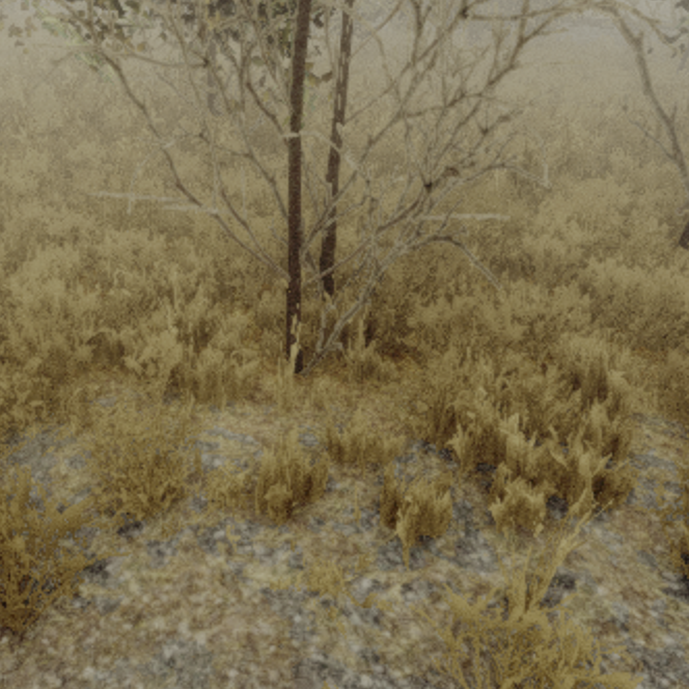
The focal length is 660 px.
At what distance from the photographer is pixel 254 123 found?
798 cm

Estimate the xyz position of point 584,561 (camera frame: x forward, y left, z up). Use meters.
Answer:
(3.15, -1.04, -0.95)

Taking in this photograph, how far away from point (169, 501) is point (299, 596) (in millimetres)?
679

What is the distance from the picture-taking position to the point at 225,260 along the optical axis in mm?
5253

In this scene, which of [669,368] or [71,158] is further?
[71,158]

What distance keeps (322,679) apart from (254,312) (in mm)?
2952

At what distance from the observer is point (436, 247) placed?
4.99 metres

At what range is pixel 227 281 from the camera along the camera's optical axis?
5.21 metres

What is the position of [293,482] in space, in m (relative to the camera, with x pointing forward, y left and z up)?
(3.17, 0.26, -0.64)

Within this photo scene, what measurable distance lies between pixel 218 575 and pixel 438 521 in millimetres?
1003

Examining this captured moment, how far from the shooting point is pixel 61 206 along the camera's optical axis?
20.0ft

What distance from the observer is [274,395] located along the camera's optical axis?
4.13m

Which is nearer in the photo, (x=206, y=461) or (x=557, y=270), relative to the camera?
(x=206, y=461)

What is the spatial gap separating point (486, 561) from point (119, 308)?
2.71 metres

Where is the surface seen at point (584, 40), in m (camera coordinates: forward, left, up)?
(22.90, -7.90, 10.28)

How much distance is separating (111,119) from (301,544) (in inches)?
271

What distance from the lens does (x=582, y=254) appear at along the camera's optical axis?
6.09 metres

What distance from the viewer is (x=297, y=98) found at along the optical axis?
392 cm

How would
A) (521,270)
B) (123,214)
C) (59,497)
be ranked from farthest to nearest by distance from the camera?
1. (521,270)
2. (123,214)
3. (59,497)

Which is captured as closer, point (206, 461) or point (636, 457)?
point (206, 461)

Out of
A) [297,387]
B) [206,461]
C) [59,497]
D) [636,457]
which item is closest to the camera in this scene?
[59,497]

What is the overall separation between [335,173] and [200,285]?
1234mm

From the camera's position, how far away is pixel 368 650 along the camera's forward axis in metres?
2.61
